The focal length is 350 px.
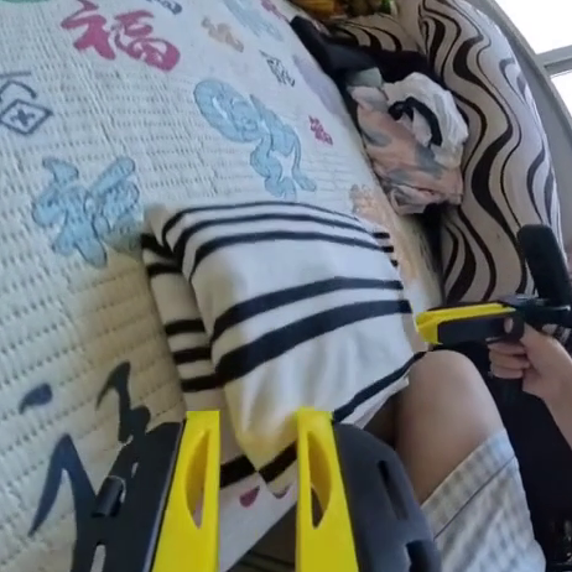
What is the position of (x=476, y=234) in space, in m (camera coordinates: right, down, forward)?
(0.385, -0.127, 0.677)

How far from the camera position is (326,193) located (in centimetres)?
44.5

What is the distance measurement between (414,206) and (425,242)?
4.16 inches

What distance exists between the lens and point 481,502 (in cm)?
31.5

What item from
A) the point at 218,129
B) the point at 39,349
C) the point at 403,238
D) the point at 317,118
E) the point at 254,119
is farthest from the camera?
the point at 403,238

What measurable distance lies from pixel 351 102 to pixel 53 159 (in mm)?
657

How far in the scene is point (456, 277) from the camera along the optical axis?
69.2cm

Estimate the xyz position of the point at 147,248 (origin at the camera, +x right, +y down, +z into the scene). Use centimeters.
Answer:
(-8.4, -2.7, 21.1)

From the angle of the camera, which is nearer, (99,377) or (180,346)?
(99,377)

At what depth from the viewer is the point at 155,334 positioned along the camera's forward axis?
0.202 m

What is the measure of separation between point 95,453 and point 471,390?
1.667 ft

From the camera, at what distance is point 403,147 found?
0.667 m

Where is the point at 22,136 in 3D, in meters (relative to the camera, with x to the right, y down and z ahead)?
(-0.157, -0.108, 0.178)

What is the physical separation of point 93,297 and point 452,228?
0.734 meters

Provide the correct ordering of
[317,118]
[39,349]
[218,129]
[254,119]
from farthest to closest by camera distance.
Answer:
[317,118] → [254,119] → [218,129] → [39,349]

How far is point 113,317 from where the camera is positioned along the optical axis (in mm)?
185

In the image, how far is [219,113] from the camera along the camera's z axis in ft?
1.099

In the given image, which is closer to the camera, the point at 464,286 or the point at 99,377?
the point at 99,377

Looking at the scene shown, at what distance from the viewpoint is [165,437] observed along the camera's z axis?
0.091 m

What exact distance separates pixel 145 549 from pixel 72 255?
0.172 metres

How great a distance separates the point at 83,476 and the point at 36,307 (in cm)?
9.1

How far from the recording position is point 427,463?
39.3cm

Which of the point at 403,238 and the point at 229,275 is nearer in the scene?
the point at 229,275
